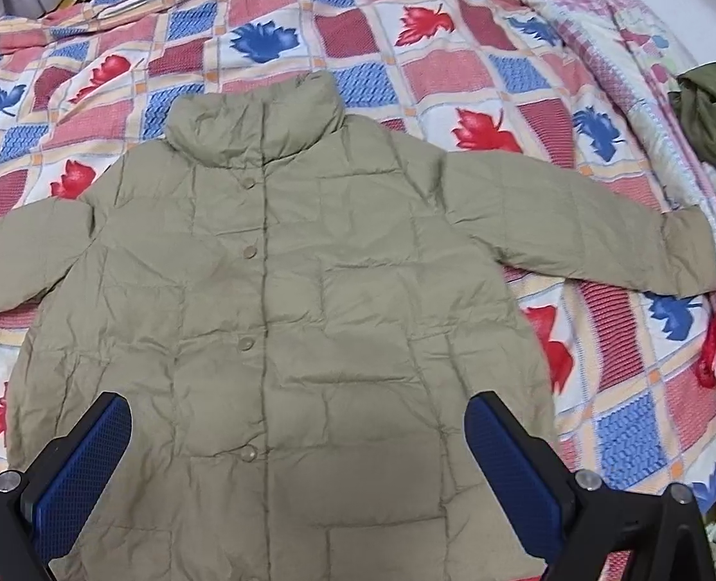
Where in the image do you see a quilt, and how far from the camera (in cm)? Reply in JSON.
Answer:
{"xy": [435, 58], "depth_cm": 57.3}

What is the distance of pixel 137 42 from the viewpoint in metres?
0.567

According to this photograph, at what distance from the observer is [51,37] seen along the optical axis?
0.549 m

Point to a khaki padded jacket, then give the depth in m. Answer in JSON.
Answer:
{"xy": [280, 333], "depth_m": 0.379}

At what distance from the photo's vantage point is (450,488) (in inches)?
12.44

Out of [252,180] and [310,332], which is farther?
[252,180]

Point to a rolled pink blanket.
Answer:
(595, 13)

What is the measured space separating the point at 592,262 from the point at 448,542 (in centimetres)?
34.2

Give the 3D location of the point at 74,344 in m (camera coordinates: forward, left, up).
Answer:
(0.354, 0.310, -0.062)

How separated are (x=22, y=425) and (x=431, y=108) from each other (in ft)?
2.209

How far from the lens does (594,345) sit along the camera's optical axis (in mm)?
386

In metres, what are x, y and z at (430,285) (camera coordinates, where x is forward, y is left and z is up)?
(0.400, -0.074, 0.005)

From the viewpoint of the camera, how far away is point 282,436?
1.088 feet

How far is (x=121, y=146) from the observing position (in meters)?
0.498

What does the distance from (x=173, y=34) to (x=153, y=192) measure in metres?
0.411

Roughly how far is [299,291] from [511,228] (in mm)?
247

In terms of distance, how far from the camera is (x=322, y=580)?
267 mm

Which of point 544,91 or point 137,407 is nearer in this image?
point 137,407

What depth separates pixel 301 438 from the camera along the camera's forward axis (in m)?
0.331

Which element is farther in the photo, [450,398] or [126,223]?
[126,223]
